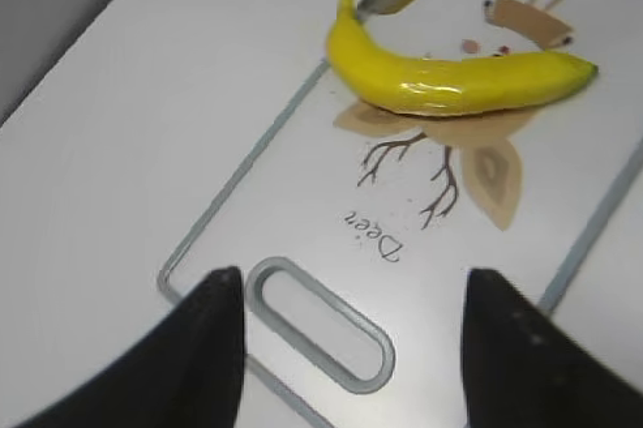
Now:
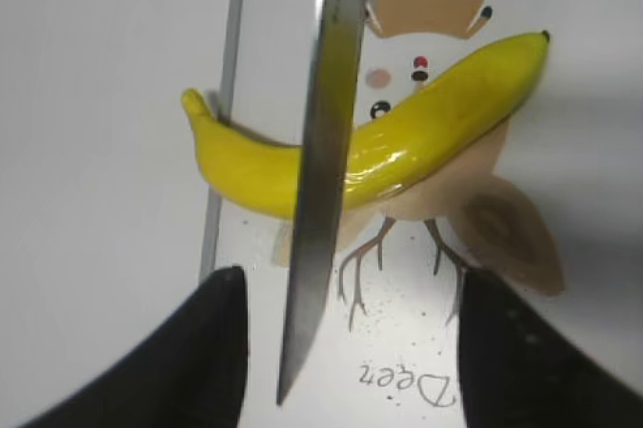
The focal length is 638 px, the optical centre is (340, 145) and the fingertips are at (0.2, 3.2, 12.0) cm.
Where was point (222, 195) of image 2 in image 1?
[330, 64]
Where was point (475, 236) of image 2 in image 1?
[471, 170]
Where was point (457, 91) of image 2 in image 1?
[516, 67]
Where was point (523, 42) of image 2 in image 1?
[577, 63]
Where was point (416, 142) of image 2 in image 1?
[469, 86]
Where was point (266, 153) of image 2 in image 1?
[373, 48]
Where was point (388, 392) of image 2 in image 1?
[358, 233]
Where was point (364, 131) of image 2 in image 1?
[437, 62]
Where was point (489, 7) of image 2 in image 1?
[571, 38]
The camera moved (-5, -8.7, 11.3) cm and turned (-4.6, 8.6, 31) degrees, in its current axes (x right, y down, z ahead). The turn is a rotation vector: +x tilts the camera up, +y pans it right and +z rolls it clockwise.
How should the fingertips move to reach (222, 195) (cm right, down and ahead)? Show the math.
Match in image 1: (330, 64)
Lens distortion: small
Corrected for the turn = (330, 64) rotated by (4.6, -8.6, -31) degrees = (181, 55)
Parallax in y = 55 - 195 = -140 px
Pixels from centre = 55 - 145 = -90 px
Depth = (focal length * move down - pixels from centre * move ahead) / parallax = (638 * (-8.7) - (-90) * 11.3) / (-140) = (-5550.6 - (-1017)) / (-140) = -4533.6 / (-140) = 32.4 cm
Right of the camera = (x - centre x) * depth / focal length = (222 - 340) * 32.4 / 638 = -6.0 cm
Down from the camera = (y - centre y) * depth / focal length = (195 - 145) * 32.4 / 638 = 2.5 cm
From the fingertips = (right, down, depth) - fingertips = (-6.0, 2.5, 32.4) - (0.2, 3.2, 12.0) = (-6.2, -0.7, 20.4) cm
Is that point where the fingertips would close? no
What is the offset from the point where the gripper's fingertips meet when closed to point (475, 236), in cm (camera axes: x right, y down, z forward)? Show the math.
Match in image 1: (471, 170)
Lens distortion: small
Corrected for the turn = (471, 170) rotated by (4.6, -8.6, -31) degrees = (359, 76)
Parallax in y = 76 - 236 = -160 px
Pixels from centre = 76 - 145 = -69 px
Depth = (focal length * move down - pixels from centre * move ahead) / parallax = (638 * (-8.7) - (-69) * 11.3) / (-160) = (-5550.6 - (-779.7)) / (-160) = -4770.9 / (-160) = 29.8 cm
Right of the camera = (x - centre x) * depth / focal length = (475 - 340) * 29.8 / 638 = 6.3 cm
Down from the camera = (y - centre y) * depth / focal length = (236 - 145) * 29.8 / 638 = 4.3 cm
From the fingertips = (right, down, depth) - fingertips = (6.3, 4.3, 29.8) - (0.2, 3.2, 12.0) = (6.1, 1.1, 17.8) cm
Is that point where the fingertips would close? no
